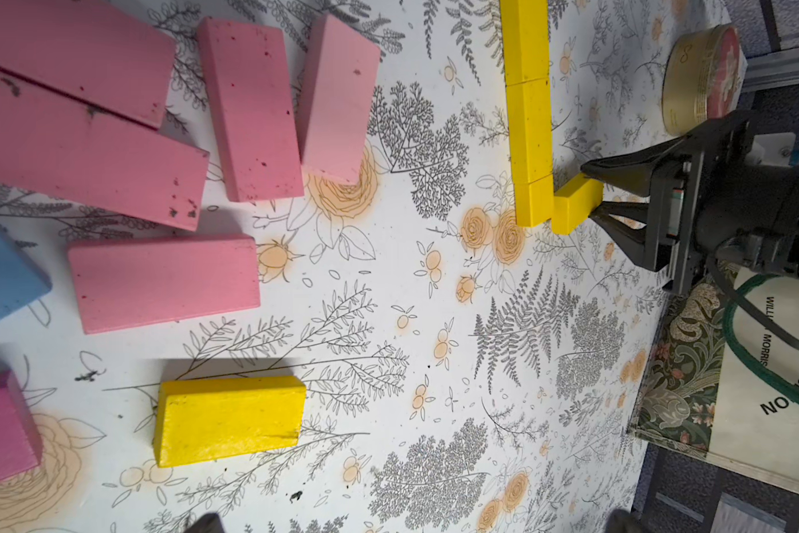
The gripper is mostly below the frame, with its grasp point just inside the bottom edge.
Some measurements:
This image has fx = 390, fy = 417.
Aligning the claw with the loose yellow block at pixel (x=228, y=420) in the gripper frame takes 0.079 metres left and 0.029 metres down.
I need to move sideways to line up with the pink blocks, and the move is 0.063 metres left.
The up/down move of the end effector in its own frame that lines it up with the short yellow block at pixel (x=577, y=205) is 0.017 metres up.
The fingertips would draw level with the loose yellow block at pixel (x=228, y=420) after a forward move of 0.069 metres.
